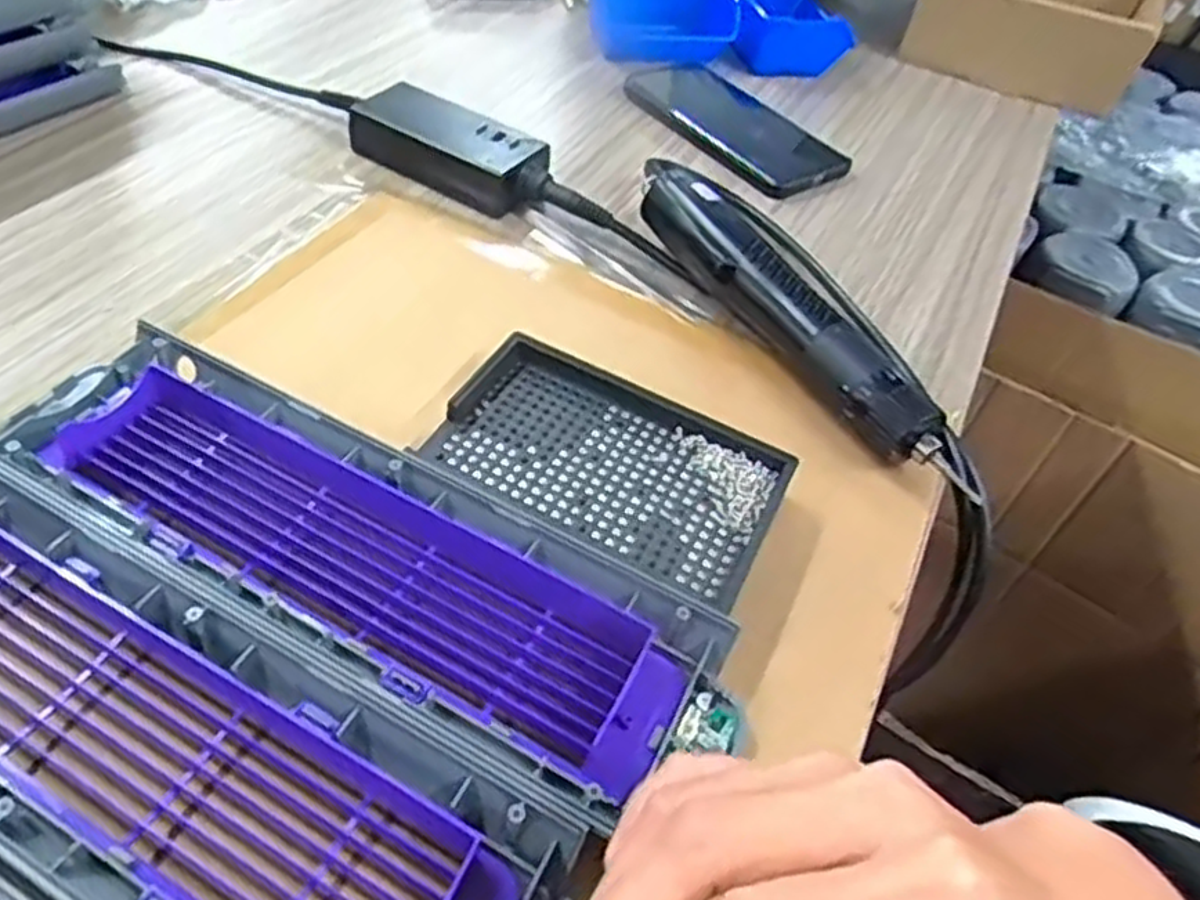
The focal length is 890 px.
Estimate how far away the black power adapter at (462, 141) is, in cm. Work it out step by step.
Opposite edges: (349, 115), (525, 196)
Real size ≈ 11.7 cm
Size in pixels = √((525 − 349)² + (196 − 115)²) = 194 px
Distance from the camera = focal length × real size ÷ size in pixels = 890 × 11.7 ÷ 194 = 53.7 cm
